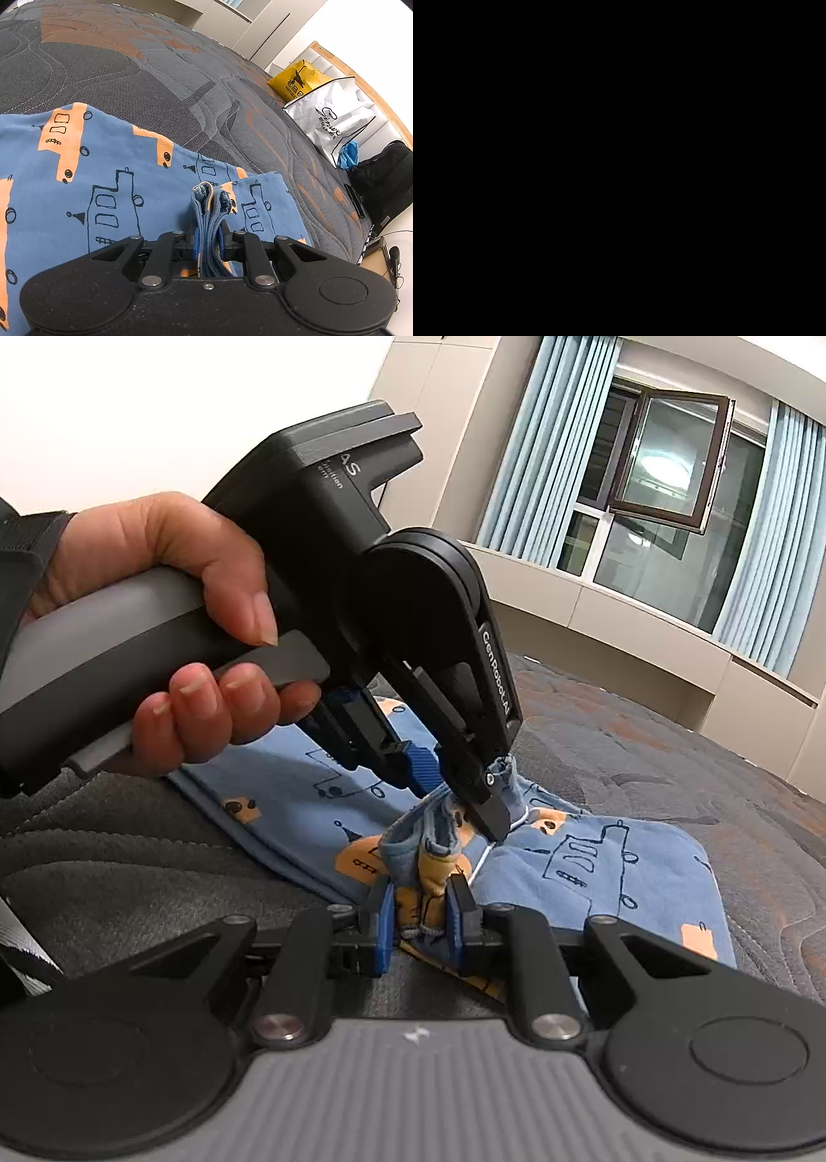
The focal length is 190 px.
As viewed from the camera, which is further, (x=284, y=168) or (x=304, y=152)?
(x=304, y=152)

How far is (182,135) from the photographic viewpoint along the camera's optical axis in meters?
0.240

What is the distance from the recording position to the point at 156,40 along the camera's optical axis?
45.7 centimetres

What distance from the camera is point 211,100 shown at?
0.359m

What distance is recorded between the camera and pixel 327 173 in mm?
582

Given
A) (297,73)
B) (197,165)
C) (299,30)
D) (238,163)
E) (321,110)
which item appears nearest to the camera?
(197,165)

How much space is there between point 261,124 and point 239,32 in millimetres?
1662

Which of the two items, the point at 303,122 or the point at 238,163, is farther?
the point at 303,122

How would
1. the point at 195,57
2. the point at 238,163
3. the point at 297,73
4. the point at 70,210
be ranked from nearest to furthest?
the point at 70,210, the point at 238,163, the point at 195,57, the point at 297,73

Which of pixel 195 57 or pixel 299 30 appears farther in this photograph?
pixel 299 30

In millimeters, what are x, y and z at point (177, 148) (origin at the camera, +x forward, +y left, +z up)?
(191, 32, 30)

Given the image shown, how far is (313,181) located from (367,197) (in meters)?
0.624

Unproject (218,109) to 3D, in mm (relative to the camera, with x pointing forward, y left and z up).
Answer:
(353, -16, 133)

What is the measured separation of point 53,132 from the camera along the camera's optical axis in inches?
4.80

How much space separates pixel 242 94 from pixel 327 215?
1.310 feet

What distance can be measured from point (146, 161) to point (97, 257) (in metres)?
0.112

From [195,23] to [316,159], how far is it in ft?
5.195

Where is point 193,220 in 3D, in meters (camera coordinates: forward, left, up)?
(0.141, 0.012, -0.031)

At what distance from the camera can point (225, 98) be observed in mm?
415

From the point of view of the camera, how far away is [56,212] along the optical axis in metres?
0.098

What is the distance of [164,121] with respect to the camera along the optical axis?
234 mm

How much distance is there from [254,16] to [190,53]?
1.551m

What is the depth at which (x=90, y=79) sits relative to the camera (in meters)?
0.203
